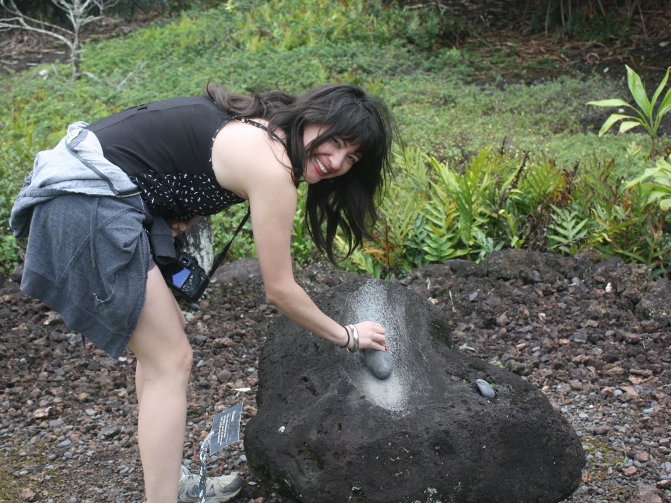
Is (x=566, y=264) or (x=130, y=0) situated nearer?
(x=566, y=264)

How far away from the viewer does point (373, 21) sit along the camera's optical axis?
9.14 metres

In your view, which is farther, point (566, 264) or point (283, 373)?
point (566, 264)

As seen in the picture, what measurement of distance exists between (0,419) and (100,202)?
174 centimetres

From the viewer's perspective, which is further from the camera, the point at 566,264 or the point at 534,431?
the point at 566,264

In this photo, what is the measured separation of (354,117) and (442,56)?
6.96 meters

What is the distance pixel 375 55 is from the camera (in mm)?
8417

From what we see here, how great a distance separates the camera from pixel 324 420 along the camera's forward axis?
2.26 meters

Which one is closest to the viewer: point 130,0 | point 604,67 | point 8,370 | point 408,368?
point 408,368

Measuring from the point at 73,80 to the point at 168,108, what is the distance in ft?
22.0

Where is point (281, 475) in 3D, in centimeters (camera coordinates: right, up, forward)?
(-18, -73, 225)

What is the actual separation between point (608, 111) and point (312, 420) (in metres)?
6.09

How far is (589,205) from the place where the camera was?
168 inches

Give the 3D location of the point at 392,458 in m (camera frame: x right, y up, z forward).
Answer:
(0.18, -0.65, 2.15)

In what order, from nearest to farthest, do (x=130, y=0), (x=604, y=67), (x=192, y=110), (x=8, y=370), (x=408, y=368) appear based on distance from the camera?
(x=192, y=110) < (x=408, y=368) < (x=8, y=370) < (x=604, y=67) < (x=130, y=0)

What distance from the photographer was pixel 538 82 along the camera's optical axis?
26.0ft

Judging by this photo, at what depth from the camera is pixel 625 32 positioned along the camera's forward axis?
8467 mm

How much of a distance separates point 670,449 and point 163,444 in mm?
1933

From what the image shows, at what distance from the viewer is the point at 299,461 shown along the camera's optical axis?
87.7 inches

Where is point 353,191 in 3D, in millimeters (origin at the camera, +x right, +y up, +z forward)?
(62, 206, 2361)

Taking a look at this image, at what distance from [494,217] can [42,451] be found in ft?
9.58

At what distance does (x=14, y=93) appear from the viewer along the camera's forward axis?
25.7 ft

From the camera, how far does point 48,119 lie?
6.70 meters
